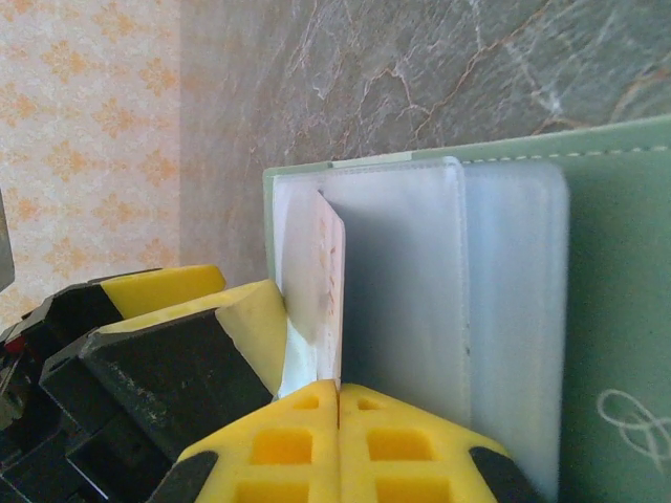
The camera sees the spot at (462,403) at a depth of 74 mm.
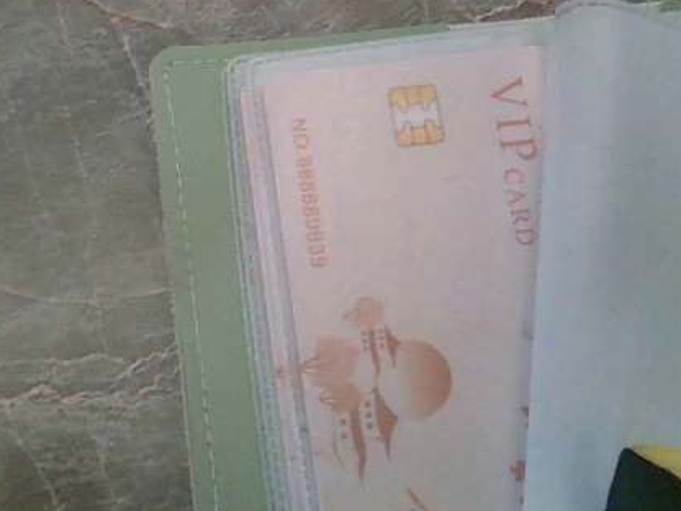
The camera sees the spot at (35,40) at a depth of 126 mm.
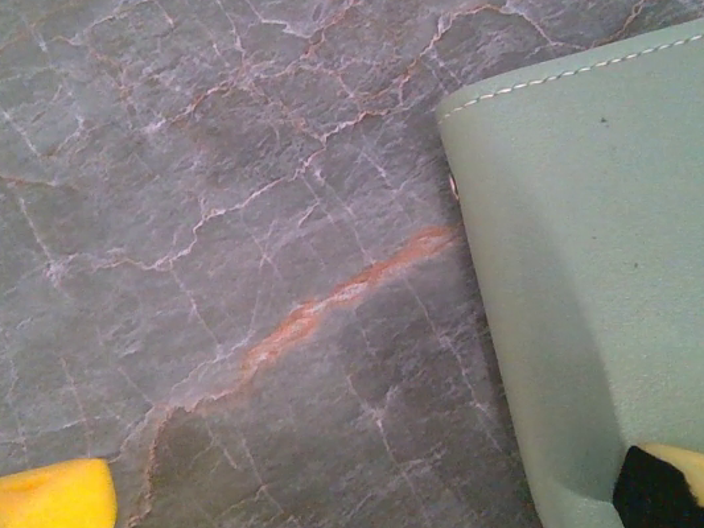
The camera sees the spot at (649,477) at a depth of 83 mm.
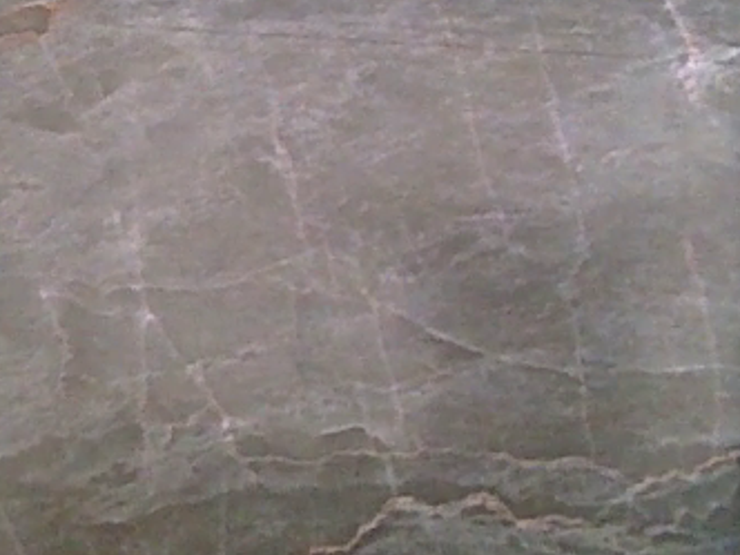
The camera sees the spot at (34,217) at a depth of 115 mm.
